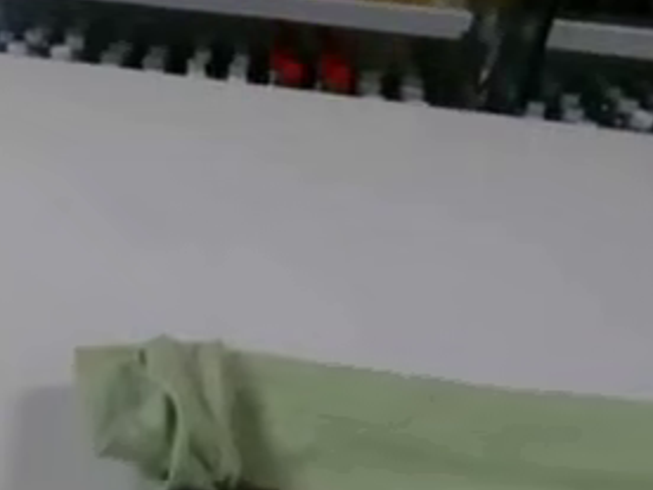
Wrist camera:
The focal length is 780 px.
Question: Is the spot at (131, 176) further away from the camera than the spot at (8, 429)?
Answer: Yes.

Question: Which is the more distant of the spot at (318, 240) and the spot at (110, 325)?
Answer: The spot at (318, 240).

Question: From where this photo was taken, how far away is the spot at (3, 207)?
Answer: Around 33.8 cm.

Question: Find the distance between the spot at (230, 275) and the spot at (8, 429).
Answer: Around 12.0 cm.

